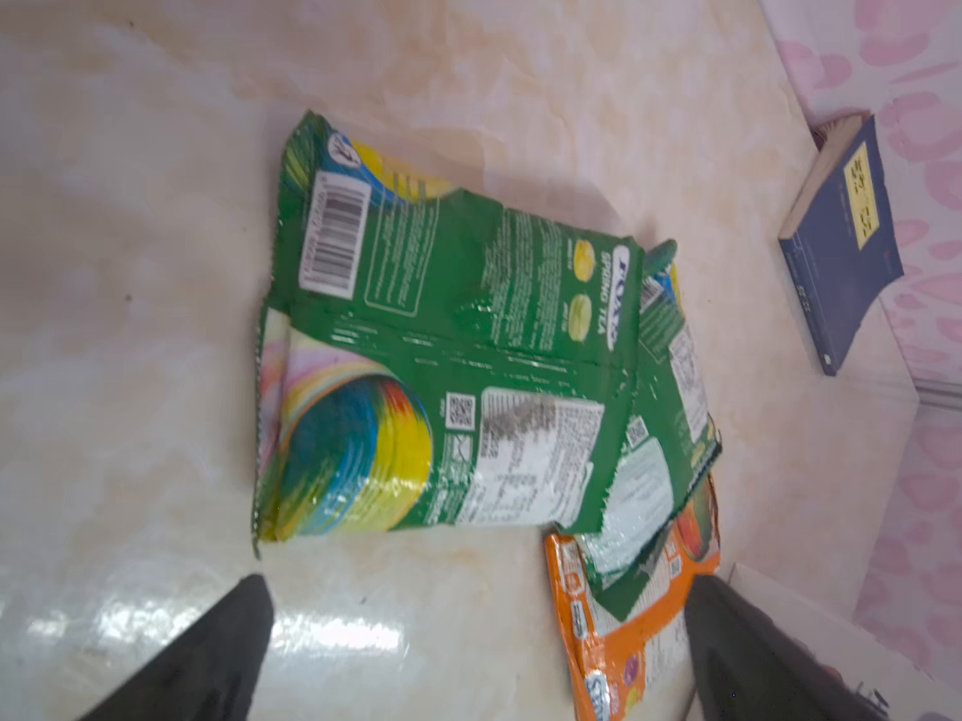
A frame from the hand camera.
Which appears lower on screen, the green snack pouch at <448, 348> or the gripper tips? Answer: The gripper tips.
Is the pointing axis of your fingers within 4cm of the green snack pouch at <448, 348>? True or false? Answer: True.
